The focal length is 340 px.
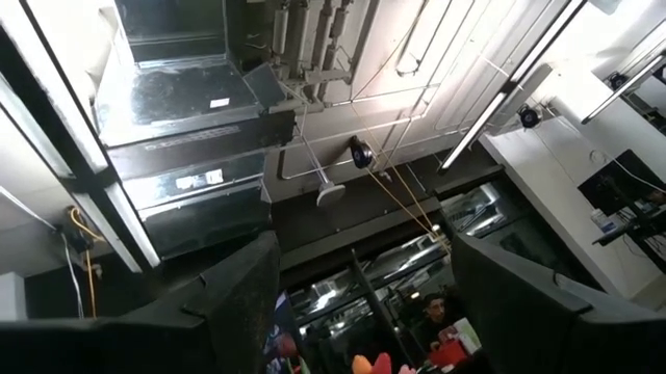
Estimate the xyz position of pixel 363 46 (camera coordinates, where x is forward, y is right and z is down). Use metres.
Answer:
(2.547, 0.182, -1.061)

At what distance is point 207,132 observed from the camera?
216.9 centimetres

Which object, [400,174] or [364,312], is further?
[400,174]

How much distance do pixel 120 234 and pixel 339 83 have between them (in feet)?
6.268

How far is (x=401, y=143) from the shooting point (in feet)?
14.004

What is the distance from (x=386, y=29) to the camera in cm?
257.8

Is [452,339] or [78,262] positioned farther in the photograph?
[78,262]

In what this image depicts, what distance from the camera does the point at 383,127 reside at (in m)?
3.752

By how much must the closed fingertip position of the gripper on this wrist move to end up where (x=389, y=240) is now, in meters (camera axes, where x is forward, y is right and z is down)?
(3.932, 0.589, 0.628)

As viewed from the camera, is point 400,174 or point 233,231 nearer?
point 233,231

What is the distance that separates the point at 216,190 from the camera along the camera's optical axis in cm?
267.4

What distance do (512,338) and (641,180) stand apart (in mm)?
3409

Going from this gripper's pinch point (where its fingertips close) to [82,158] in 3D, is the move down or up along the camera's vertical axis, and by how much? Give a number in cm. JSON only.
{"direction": "up", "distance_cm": 13.3}

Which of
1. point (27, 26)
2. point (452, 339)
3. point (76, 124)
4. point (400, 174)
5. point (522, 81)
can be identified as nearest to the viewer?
point (27, 26)

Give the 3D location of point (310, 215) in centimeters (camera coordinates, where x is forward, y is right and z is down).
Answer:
(391.8, -33.4, 33.8)

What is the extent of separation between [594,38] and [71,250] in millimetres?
6190

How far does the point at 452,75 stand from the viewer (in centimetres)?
353.7

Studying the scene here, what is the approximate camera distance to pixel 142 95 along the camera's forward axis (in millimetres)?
1748

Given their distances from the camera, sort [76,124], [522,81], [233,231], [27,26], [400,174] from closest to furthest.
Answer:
1. [27,26]
2. [76,124]
3. [522,81]
4. [233,231]
5. [400,174]

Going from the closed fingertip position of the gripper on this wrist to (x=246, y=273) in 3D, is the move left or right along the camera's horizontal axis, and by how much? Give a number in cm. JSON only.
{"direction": "left", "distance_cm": 3.2}

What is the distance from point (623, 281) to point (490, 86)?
3.184 metres

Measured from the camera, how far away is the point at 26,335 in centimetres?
3.5

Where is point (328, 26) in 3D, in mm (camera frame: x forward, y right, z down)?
(2220, -74, -1057)

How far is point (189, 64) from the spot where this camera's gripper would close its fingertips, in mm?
1776

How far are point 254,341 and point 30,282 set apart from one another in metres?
4.037

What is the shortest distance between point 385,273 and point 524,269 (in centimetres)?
410.5

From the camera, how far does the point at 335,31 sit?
228.1 centimetres
